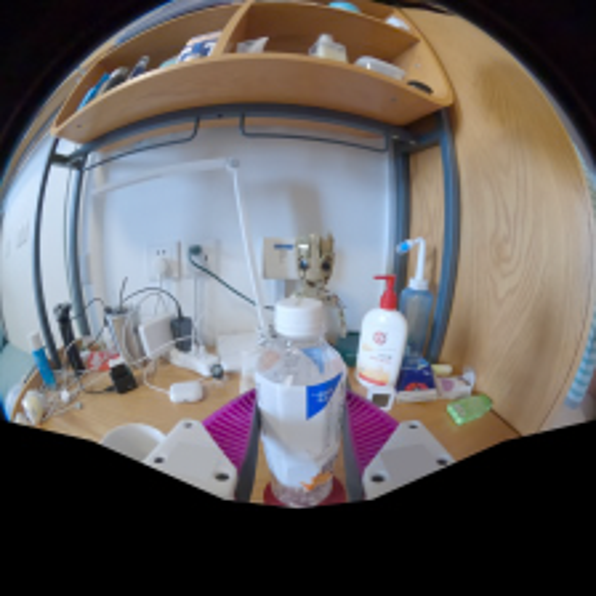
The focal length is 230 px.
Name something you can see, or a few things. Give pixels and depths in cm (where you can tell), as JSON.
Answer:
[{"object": "wooden shelf", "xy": [254, 86]}, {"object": "wooden table", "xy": [134, 421]}, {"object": "white pump dispenser", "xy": [384, 339], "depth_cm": 33.1}, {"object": "water bottle", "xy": [299, 400]}, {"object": "socket", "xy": [171, 262], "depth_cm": 45.3}]

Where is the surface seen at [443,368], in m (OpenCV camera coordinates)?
(0.279, 0.140, 0.373)

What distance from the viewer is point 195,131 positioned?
0.294 metres

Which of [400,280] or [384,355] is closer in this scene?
[384,355]

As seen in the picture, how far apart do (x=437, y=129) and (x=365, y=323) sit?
42.1cm

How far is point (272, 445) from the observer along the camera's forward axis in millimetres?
114

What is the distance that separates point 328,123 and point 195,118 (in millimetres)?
266

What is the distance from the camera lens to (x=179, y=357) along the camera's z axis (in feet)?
1.318

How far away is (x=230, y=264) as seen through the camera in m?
0.488

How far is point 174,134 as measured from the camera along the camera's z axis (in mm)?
368

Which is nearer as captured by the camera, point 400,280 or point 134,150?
point 134,150

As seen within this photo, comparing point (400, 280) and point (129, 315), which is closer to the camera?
point (129, 315)

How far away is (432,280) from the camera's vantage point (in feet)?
1.423

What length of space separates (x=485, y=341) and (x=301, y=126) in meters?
0.565

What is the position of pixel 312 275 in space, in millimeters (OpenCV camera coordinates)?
(21, -34, 371)

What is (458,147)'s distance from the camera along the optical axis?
0.291m

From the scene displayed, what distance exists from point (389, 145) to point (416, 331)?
45.3 cm

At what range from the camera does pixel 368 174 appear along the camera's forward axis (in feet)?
1.630
